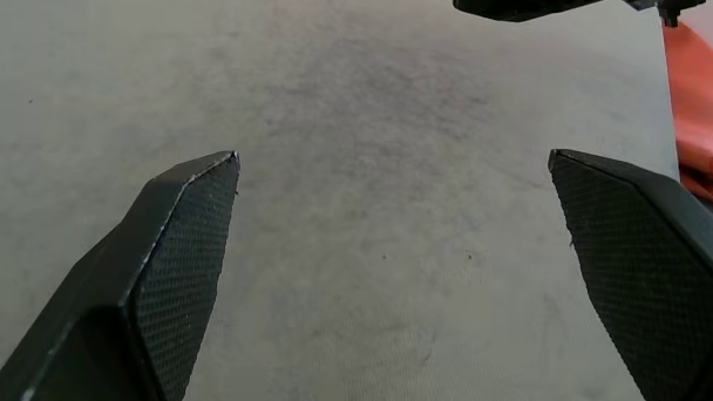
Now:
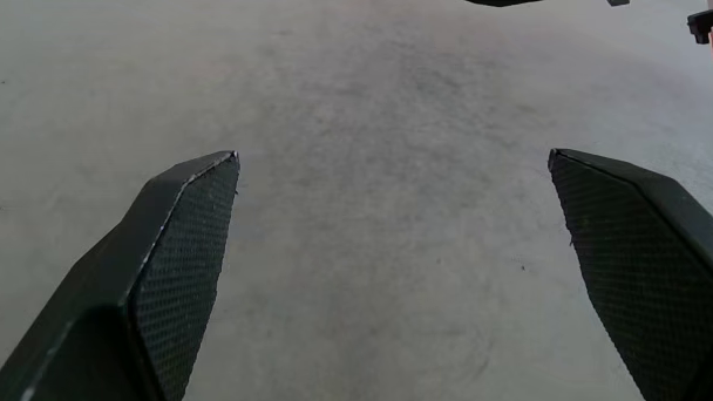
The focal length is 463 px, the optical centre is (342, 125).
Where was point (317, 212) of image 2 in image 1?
[262, 214]
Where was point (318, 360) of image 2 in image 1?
[258, 362]
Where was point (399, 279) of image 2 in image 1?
[344, 277]
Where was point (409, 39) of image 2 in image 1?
[363, 36]
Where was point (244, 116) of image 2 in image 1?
[191, 120]
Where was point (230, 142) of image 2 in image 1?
[175, 146]
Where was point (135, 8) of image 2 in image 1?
[81, 15]
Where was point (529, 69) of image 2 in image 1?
[482, 61]
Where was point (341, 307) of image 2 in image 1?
[284, 308]
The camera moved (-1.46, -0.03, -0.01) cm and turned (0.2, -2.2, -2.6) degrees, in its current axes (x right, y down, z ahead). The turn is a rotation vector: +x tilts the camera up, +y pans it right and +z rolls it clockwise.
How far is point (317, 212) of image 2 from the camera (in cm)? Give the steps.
Same point in image 1: (262, 214)
Lens distortion: small
Without the rotation = (262, 214) rotated by (-0.2, 2.2, 2.6) degrees = (276, 212)
Shift in x = 276 - 317 = -41 px
Pixels from centre = 276 - 342 = -66 px
Depth = (focal length * move right - pixels from centre * move ahead) / shift = (463 * (-1.46) - (-66) * (-0.01)) / (-41) = (-675.98 - 0.66) / (-41) = -676.64 / (-41) = 16.5 cm
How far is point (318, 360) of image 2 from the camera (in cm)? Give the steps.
Same point in image 1: (258, 362)
Lens distortion: small
Without the rotation = (258, 362) rotated by (-0.2, 2.2, 2.6) degrees = (265, 359)
Shift in x = 265 - 318 = -53 px
Pixels from centre = 265 - 342 = -77 px
Depth = (focal length * move right - pixels from centre * move ahead) / shift = (463 * (-1.46) - (-77) * (-0.01)) / (-53) = (-675.98 - 0.77) / (-53) = -676.75 / (-53) = 12.8 cm
